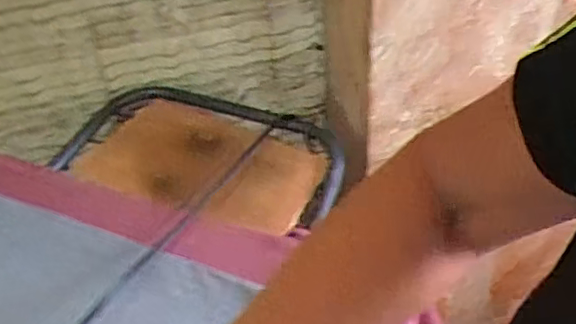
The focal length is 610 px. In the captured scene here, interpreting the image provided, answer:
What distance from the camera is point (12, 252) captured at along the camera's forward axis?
503 millimetres

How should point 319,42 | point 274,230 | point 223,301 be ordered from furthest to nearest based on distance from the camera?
point 319,42 → point 274,230 → point 223,301

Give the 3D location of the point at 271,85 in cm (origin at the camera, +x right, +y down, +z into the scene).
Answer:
(-2.1, -9.7, 77.3)

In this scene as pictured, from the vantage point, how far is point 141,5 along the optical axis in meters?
0.661

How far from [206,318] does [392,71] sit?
12.03 inches

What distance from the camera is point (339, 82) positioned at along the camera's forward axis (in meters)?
0.728

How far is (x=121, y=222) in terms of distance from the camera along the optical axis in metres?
0.549

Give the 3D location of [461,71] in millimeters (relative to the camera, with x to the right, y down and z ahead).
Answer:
(181, -94, 635)

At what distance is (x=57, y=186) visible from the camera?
0.571 meters

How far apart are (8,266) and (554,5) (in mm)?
576

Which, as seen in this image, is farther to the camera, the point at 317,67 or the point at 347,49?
the point at 317,67

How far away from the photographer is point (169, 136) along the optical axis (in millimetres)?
647

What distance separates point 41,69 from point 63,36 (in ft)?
0.162

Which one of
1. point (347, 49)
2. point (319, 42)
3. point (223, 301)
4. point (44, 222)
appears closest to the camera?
point (223, 301)

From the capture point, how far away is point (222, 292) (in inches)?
18.79

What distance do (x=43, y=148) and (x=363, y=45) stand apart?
40.1 centimetres

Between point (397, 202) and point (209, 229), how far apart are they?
0.860 feet

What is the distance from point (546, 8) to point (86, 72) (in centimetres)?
50.5

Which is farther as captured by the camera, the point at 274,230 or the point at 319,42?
the point at 319,42

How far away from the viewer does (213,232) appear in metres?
0.546

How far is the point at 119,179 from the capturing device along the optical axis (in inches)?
24.09

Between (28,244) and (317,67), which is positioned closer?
(28,244)

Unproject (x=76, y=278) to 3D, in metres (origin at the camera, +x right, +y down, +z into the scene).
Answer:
(-0.170, 0.094, 0.490)
